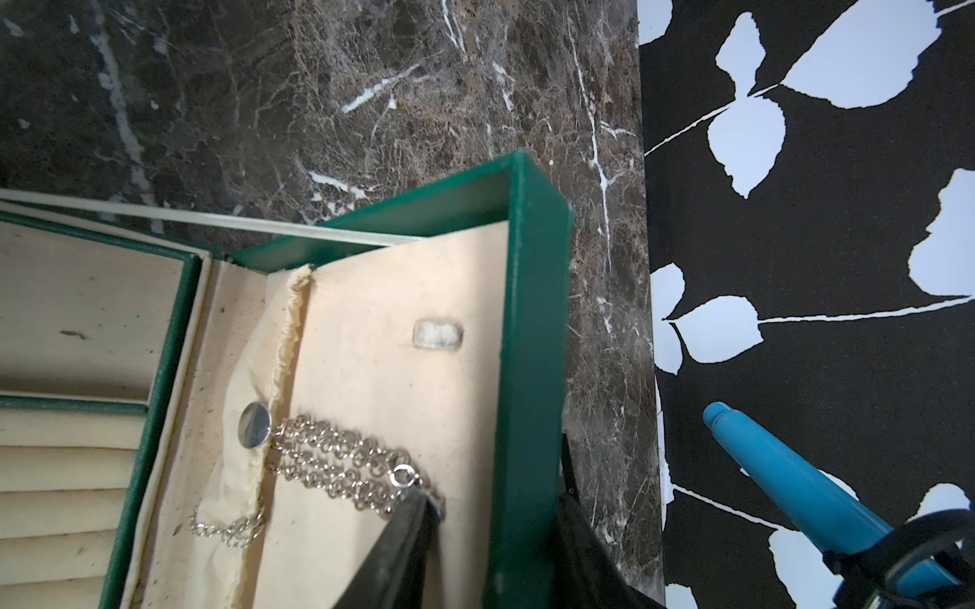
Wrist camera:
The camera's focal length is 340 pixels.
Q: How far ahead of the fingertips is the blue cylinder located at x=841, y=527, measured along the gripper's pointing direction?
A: Roughly 4.7 centimeters.
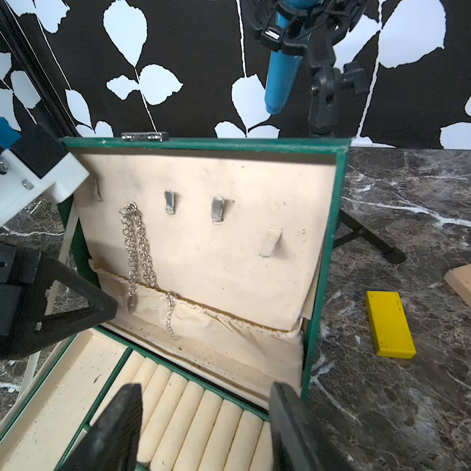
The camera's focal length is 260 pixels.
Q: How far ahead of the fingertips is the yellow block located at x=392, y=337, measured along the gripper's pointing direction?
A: Roughly 12.1 centimeters.
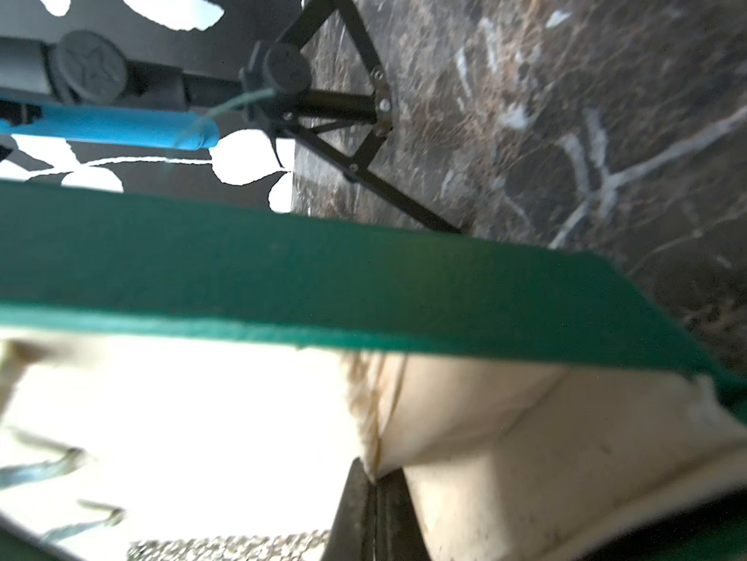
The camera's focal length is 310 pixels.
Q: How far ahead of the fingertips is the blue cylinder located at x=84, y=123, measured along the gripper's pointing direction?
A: Roughly 16.3 centimeters.
